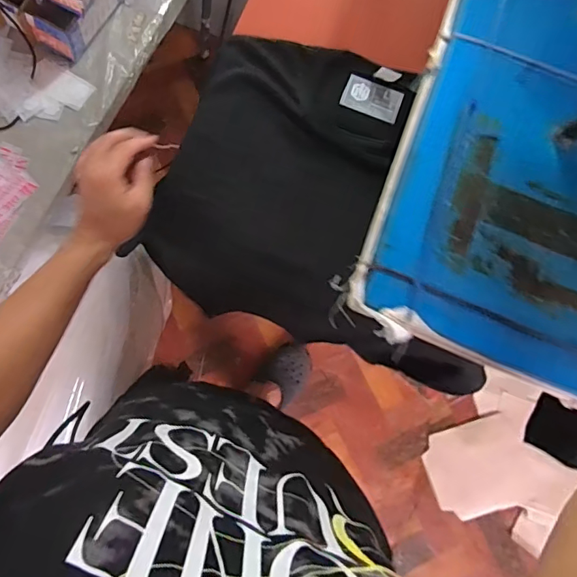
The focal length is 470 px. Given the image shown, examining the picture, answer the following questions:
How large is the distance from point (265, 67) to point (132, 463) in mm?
470

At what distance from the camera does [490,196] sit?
47.3 cm

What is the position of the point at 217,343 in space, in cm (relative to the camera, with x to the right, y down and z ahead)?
(-20.9, 14.1, 134.4)

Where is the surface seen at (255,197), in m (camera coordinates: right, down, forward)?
(-0.049, -0.130, 0.647)

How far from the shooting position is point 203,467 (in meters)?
0.337

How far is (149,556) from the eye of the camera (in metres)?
0.240

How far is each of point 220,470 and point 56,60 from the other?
0.633m

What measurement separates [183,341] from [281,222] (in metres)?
0.738

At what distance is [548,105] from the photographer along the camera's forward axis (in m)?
0.481

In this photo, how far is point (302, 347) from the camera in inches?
54.03

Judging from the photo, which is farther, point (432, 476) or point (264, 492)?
point (432, 476)

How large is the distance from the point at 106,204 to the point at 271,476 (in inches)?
11.62

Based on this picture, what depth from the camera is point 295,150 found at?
0.615 m

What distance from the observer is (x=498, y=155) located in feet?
1.582

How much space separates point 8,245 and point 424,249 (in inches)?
21.11

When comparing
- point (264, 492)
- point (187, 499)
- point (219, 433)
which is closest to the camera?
point (187, 499)

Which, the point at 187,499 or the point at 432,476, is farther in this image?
the point at 432,476

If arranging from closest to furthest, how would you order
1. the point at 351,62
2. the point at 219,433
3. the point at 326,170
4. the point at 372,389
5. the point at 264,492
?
the point at 264,492 < the point at 219,433 < the point at 351,62 < the point at 326,170 < the point at 372,389

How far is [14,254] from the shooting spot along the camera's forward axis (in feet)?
1.993

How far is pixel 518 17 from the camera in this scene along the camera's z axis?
0.494 m

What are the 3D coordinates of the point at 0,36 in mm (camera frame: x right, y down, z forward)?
(-452, -397, 617)

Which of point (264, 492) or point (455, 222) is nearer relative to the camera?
point (264, 492)

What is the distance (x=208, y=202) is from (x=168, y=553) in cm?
46.4
